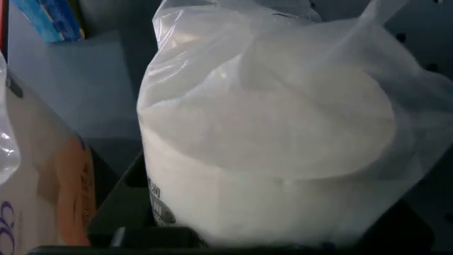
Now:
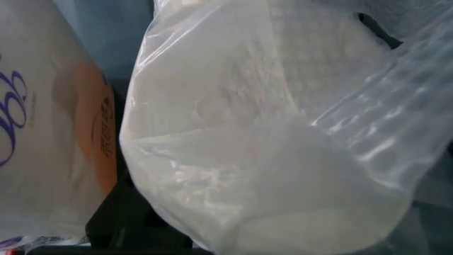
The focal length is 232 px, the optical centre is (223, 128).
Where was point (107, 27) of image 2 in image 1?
[86, 91]
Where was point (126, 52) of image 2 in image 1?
[105, 117]
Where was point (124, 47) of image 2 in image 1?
[103, 112]
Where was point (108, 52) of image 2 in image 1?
[87, 119]
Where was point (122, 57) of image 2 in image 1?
[101, 124]
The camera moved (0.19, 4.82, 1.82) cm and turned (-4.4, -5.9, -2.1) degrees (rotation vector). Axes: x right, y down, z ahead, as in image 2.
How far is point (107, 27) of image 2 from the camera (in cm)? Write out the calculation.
In image 1: (86, 91)
Lens distortion: small
With the camera's turn undone = (86, 91) rotated by (4.4, 5.9, 2.1) degrees = (116, 71)
Disparity in y = 71 − 27 = 44 px
Pixels from centre = 71 − 128 = -57 px
Depth = (focal length × move down − pixels from centre × move ahead) ÷ disparity = (232 × 4.82 − (-57) × 1.82) ÷ 44 = (1118.24 − (-103.74)) ÷ 44 = 1221.98 ÷ 44 = 27.8 cm
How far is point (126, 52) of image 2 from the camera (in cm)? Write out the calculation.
In image 1: (105, 117)
Lens distortion: small
With the camera's turn undone = (105, 117) rotated by (4.4, 5.9, 2.1) degrees = (134, 96)
Disparity in y = 96 − 52 = 44 px
Pixels from centre = 96 − 128 = -32 px
Depth = (focal length × move down − pixels from centre × move ahead) ÷ disparity = (232 × 4.82 − (-32) × 1.82) ÷ 44 = (1118.24 − (-58.24)) ÷ 44 = 1176.48 ÷ 44 = 26.7 cm
